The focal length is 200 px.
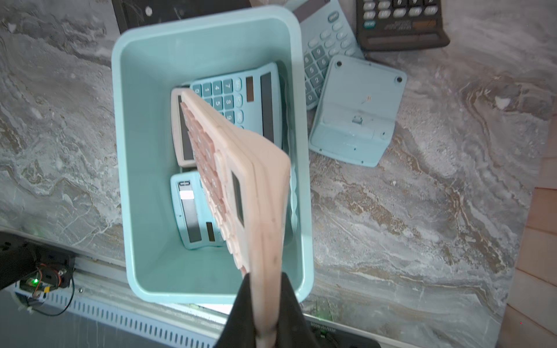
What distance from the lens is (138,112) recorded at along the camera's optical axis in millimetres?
253

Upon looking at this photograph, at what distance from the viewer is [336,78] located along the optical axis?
0.302 metres

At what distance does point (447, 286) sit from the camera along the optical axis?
12.64 inches

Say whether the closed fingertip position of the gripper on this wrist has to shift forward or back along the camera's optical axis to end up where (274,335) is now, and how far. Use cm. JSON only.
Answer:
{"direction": "back", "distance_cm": 3.1}

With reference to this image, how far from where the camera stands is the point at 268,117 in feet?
0.880

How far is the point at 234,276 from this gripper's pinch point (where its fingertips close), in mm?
169

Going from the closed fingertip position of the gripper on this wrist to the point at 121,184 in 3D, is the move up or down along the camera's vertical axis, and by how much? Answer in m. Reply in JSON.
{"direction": "up", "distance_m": 0.037}

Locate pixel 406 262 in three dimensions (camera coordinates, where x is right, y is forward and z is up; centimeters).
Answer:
(23.4, 32.8, -14.2)

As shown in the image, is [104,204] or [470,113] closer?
[470,113]

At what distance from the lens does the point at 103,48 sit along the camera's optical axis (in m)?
0.387

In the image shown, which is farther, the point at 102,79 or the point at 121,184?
the point at 102,79

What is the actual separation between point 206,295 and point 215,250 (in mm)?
88

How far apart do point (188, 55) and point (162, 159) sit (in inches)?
5.45

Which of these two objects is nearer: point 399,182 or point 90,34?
point 399,182

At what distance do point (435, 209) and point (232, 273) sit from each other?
1.103 ft

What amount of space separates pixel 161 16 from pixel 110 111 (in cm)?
20.0

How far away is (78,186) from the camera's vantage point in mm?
402

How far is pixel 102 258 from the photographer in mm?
399

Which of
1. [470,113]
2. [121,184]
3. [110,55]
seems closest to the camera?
[121,184]

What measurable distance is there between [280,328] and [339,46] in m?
0.359

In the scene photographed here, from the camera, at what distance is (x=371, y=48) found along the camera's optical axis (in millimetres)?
296

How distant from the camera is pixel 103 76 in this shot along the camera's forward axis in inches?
15.30

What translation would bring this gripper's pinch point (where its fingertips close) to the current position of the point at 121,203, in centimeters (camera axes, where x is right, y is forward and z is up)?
(-17.1, 13.4, 1.6)

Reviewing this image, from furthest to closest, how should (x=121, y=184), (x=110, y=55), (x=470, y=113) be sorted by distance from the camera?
(x=110, y=55) → (x=470, y=113) → (x=121, y=184)

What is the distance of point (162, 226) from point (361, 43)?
0.391m

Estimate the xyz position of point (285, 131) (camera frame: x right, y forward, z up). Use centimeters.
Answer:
(2.6, 27.7, 5.4)

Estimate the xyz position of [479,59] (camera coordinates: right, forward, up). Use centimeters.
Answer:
(33.6, 30.7, 16.5)
